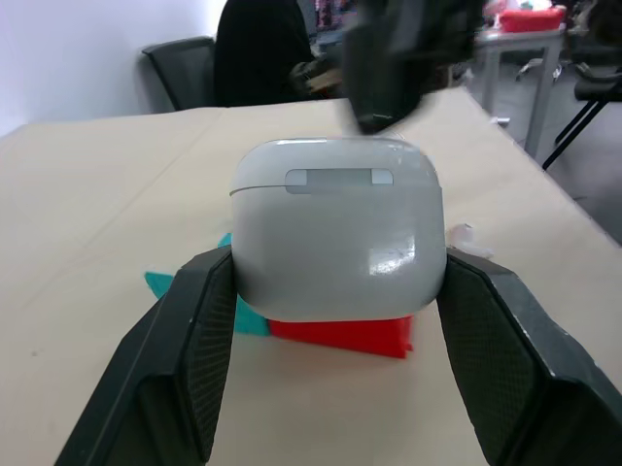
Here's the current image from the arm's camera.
Question: Please identify which of the point at 189,144 and the point at 172,303 is nearest the camera.
Answer: point at 172,303

Question: Estimate the camera's range to the white case at 335,238. Answer in metres. No need to be exact.
Answer: 0.09

Question: Is the point at 124,222 in front of the point at 254,178, as seen from the camera? Yes or no?
Answer: no

